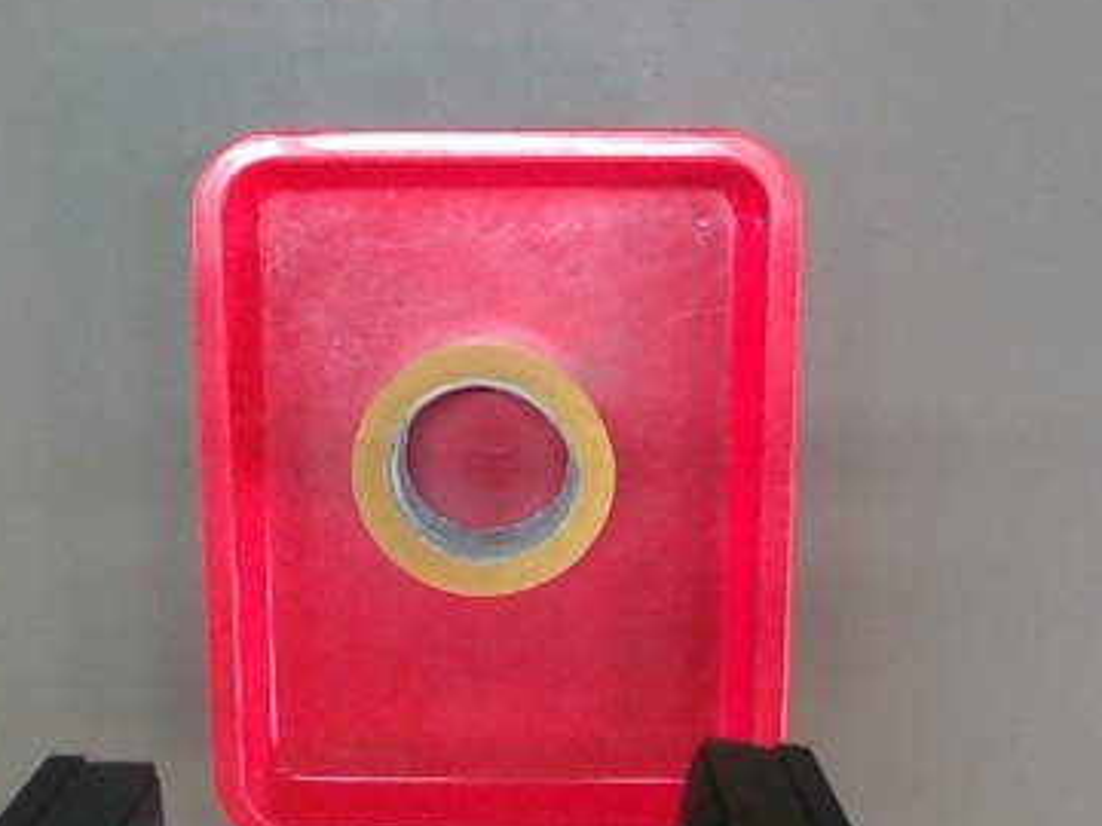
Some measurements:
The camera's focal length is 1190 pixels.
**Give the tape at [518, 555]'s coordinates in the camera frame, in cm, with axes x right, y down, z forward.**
(0.6, 6.6, 50.7)

